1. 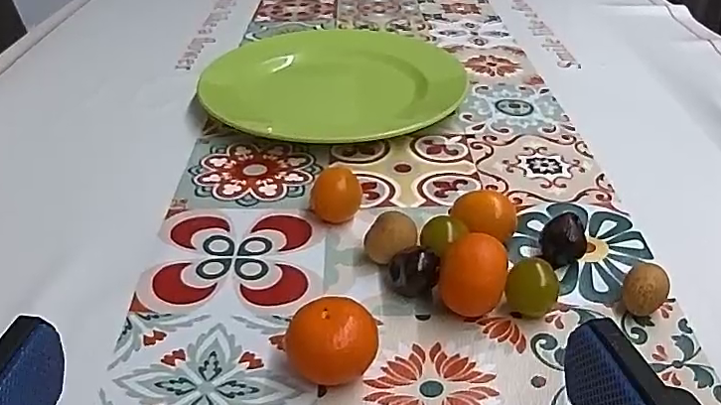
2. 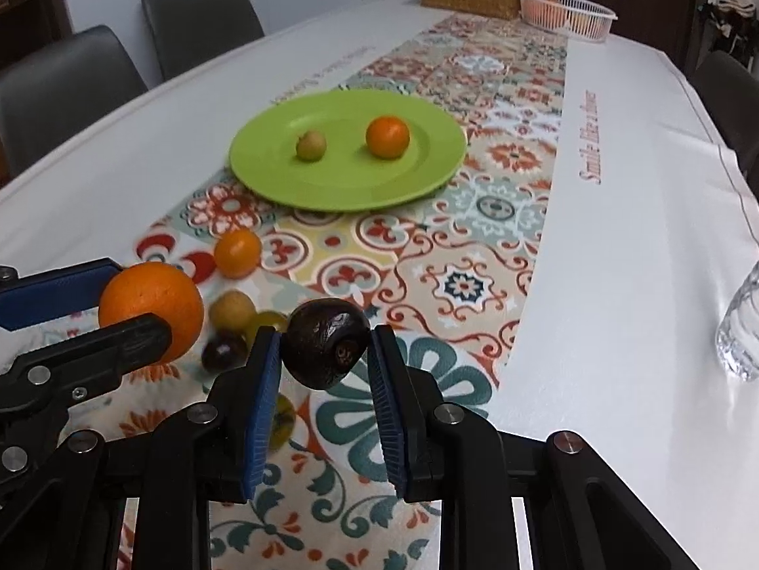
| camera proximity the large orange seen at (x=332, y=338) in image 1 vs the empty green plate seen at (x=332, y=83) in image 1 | The large orange |
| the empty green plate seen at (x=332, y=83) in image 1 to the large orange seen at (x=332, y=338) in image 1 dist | 305 mm |
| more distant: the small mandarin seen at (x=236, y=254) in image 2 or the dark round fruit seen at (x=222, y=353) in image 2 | The small mandarin |
